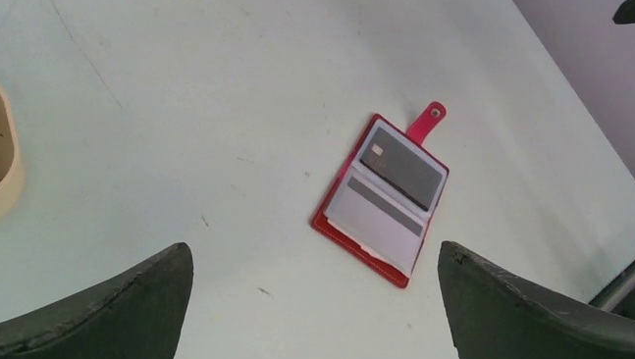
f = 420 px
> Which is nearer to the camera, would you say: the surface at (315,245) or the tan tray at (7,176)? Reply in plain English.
Comparing the surface at (315,245) with the tan tray at (7,176), the nearer to the camera is the tan tray at (7,176).
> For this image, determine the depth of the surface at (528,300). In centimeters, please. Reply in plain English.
The surface at (528,300) sits 8.9 cm from the camera.
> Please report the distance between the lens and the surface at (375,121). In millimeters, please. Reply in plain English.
The camera sees the surface at (375,121) at a depth of 438 mm.
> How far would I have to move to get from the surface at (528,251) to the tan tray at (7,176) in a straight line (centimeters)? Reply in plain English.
The Euclidean distance from the surface at (528,251) to the tan tray at (7,176) measures 47.6 cm.
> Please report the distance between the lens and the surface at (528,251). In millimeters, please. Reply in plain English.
The camera is separated from the surface at (528,251) by 462 mm.
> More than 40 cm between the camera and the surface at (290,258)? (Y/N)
N
